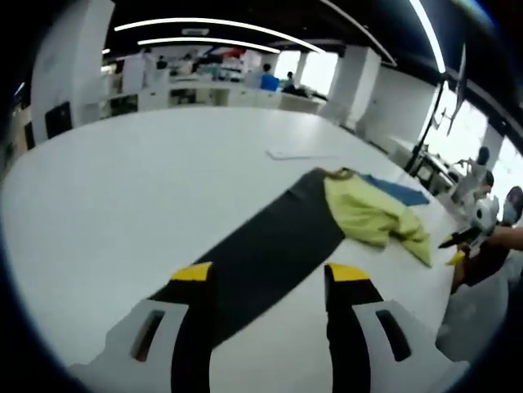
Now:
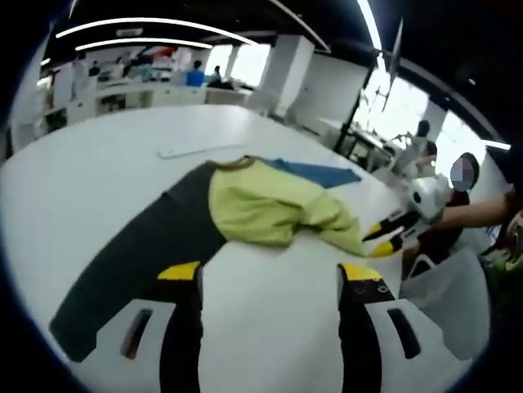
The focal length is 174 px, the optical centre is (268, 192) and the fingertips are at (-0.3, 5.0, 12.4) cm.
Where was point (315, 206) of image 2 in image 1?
[404, 219]
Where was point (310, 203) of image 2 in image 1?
[402, 216]
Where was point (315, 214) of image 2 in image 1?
[403, 225]
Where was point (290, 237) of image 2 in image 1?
[387, 241]
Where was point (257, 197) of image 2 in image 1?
[366, 206]
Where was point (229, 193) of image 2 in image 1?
[342, 199]
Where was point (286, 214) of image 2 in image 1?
[386, 222]
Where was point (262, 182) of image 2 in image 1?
[363, 194]
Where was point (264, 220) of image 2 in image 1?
[372, 224]
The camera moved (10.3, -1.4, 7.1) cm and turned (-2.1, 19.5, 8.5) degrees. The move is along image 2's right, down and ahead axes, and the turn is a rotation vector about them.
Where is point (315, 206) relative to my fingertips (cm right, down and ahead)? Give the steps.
Same point in image 1: (404, 219)
Lens distortion: too large to triangulate
Depth by eye ≈ 29.9 cm
Right of the camera ≈ 8.3 cm
Down from the camera ≈ 2.5 cm
From the fingertips = (right, down, depth) − fingertips = (8.3, 2.5, 29.9) − (-0.3, 5.0, 12.4) = (8.6, -2.5, 17.5) cm
Would the fingertips close on that exact spot? no
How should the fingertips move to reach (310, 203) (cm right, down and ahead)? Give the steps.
Same point in image 1: (402, 216)
Lens distortion: too large to triangulate
Depth by eye ≈ 28.9 cm
Right of the camera ≈ 7.2 cm
Down from the camera ≈ 1.8 cm
From the fingertips = (right, down, depth) − fingertips = (7.2, 1.8, 28.9) − (-0.3, 5.0, 12.4) = (7.5, -3.2, 16.5) cm
Would the fingertips close on that exact spot? no
